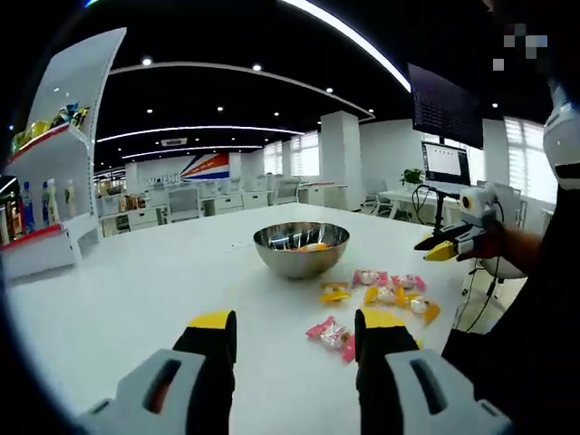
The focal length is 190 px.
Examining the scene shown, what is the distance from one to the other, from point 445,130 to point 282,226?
3.040ft

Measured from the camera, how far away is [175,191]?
1922 millimetres

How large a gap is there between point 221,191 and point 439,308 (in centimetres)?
256.4

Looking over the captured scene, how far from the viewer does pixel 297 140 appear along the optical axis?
601.1 cm

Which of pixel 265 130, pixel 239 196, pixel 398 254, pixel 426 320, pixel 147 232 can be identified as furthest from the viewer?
pixel 265 130

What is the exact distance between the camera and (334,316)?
0.875 feet

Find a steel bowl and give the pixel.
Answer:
[301,246]

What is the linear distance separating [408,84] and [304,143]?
408.3 centimetres

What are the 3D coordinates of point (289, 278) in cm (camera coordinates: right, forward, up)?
(-1.4, 39.1, -12.2)

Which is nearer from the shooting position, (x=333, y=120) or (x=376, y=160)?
(x=333, y=120)

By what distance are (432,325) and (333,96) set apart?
4089mm

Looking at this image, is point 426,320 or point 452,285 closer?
point 426,320

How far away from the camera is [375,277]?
0.344 m

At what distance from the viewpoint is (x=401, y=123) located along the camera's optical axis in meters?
3.991

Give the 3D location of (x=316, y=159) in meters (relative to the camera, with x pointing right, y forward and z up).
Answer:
(0.644, 5.717, 1.918)

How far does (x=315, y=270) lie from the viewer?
334 mm

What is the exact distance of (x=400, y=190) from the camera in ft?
8.235

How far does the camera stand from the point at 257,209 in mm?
1213
